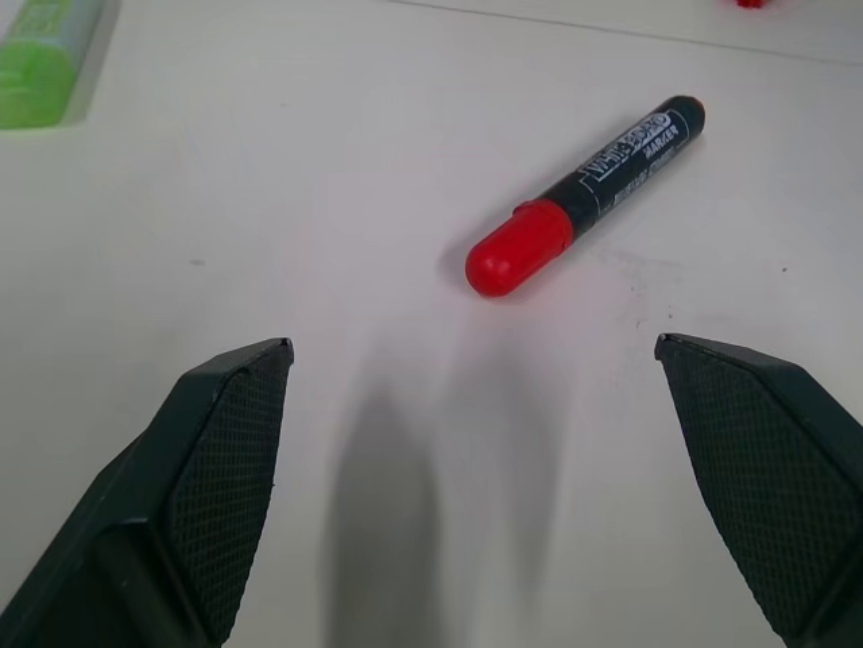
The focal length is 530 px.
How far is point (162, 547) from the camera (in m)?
0.056
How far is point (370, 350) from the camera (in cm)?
14.7
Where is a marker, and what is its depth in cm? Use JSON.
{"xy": [544, 226], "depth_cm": 16.1}
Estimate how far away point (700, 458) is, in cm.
8.8
